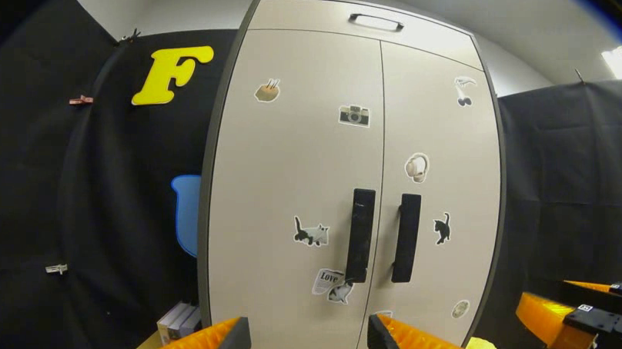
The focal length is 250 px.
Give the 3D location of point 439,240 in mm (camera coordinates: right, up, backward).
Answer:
(211, -116, -349)

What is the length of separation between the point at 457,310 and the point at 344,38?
61.4 centimetres

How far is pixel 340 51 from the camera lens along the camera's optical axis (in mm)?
395

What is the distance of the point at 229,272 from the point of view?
1.084 ft

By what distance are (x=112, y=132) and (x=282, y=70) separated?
710 mm

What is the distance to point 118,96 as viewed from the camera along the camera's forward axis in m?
0.679

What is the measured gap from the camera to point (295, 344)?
0.319 metres

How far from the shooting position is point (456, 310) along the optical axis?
1.083ft

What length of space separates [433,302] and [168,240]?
772 mm

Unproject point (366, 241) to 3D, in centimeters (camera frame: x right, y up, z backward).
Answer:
(7.5, -10.1, -31.1)

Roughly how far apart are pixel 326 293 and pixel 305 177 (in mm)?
202

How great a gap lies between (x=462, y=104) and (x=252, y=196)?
41.9 centimetres

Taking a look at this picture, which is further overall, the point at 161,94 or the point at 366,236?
the point at 161,94

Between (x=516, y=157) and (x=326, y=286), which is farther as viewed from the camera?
(x=516, y=157)

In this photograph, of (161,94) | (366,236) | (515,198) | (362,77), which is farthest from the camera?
(161,94)

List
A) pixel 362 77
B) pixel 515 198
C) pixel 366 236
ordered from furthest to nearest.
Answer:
pixel 515 198, pixel 362 77, pixel 366 236

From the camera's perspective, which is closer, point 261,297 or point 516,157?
point 261,297

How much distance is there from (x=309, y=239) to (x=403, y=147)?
21.9 centimetres

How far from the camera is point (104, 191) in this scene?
24.48 inches

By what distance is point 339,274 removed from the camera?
33.8cm

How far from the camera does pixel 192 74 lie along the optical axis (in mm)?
782

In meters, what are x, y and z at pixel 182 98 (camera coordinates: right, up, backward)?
(-0.451, 0.323, -0.762)

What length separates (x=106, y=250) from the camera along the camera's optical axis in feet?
1.968
